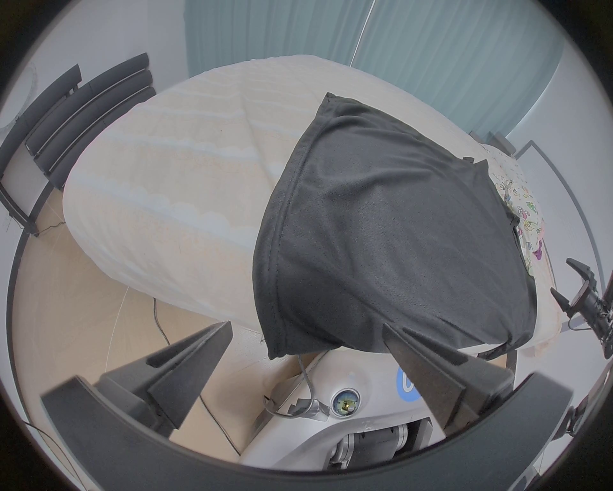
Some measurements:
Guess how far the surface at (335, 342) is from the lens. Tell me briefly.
The scene depth at the surface at (335, 342) is 10.3 centimeters.
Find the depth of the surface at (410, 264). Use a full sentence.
From the viewpoint of this photo, the surface at (410, 264) is 12.8 centimeters away.
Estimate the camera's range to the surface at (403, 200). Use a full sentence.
The estimated depth of the surface at (403, 200) from the camera is 15.9 centimeters.
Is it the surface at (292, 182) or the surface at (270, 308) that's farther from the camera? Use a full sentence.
Looking at the surface at (292, 182) and the surface at (270, 308), the one further back is the surface at (292, 182).
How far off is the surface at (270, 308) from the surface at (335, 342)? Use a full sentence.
The direct distance between the surface at (335, 342) and the surface at (270, 308) works out to 5.0 centimeters.
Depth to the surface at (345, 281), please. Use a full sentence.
The range from the camera to the surface at (345, 281) is 11.1 centimeters.
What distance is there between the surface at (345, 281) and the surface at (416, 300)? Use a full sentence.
A string stretched from the surface at (345, 281) to the surface at (416, 300) would measure 6.7 centimeters.
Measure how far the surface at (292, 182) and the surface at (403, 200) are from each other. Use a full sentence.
The distance separating the surface at (292, 182) and the surface at (403, 200) is roughly 11.8 centimeters.
